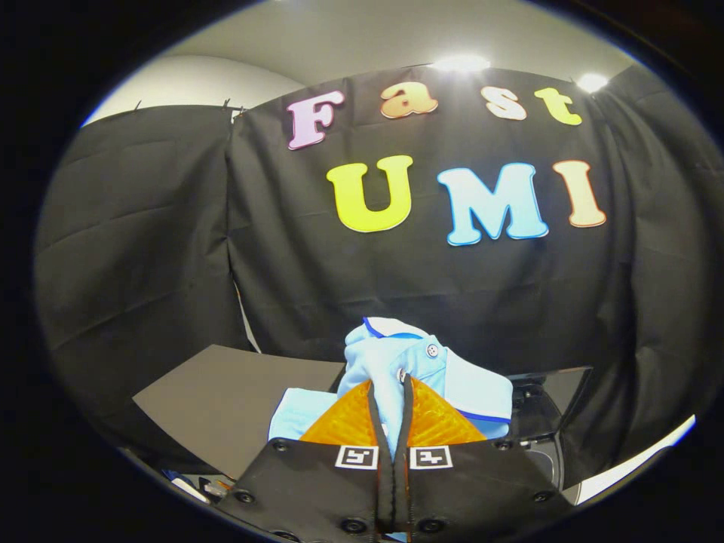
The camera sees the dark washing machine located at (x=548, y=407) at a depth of 22.8 cm.
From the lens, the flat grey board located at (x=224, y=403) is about 28.5 cm away.
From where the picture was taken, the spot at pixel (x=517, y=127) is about 63.7 cm away.
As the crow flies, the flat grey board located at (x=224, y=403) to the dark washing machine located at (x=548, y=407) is 49.3 cm.
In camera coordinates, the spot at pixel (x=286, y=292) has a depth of 96.3 cm.
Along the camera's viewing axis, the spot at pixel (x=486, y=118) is 67.2 cm out.
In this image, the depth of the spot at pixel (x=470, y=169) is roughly 72.7 cm.
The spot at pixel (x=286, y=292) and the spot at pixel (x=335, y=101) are 96.1 cm apart.
